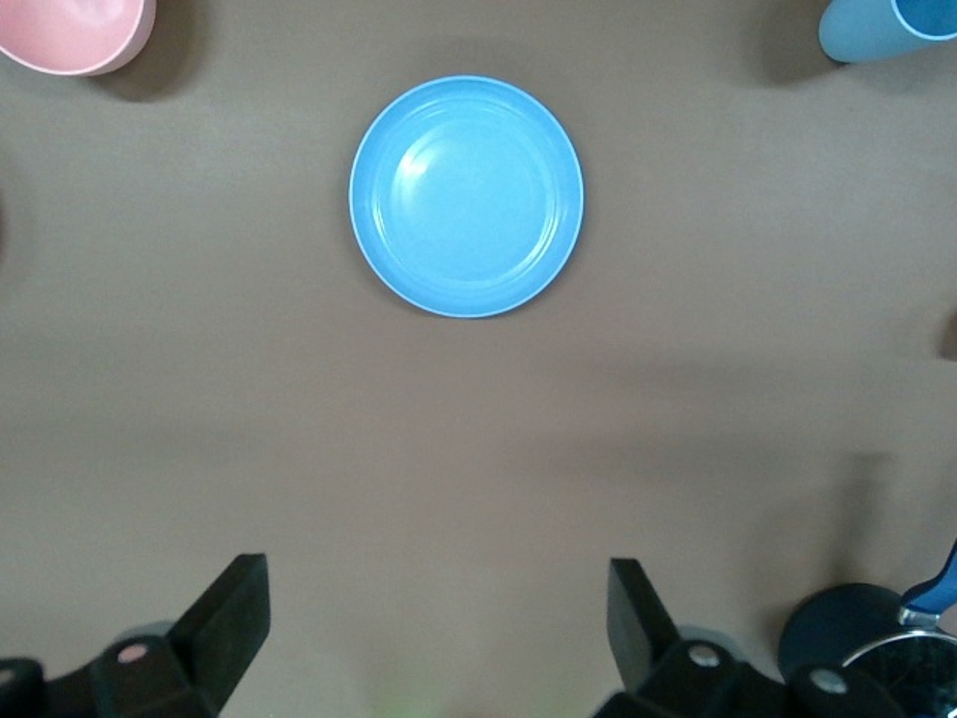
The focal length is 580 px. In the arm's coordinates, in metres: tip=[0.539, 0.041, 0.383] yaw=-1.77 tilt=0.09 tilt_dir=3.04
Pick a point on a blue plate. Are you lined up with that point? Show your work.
Blue plate: pixel (467, 190)
Going straight down, the gripper lands at: (462, 342)
Error right in the image ≈ 0.006 m
Error up in the image ≈ 0.135 m
Image right, in the arm's axes = (cos(yaw), sin(yaw)) = (cos(-1.77), sin(-1.77)) = (-0.198, -0.980)
Image up, in the arm's axes = (-sin(yaw), cos(yaw)) = (0.980, -0.198)
Move = error right × image right + error up × image up = 0.006 × (-0.198, -0.980) + 0.135 × (0.980, -0.198) = (0.131, -0.033) m
Goal = tip + move = (0.539, 0.041) + (0.131, -0.033) = (0.670, 0.008) m
Distance to move = √(0.131² + (-0.033)²) = 0.135 m
Lined up (within 0.02 m)? 0.135 ≥ 0.02, so no
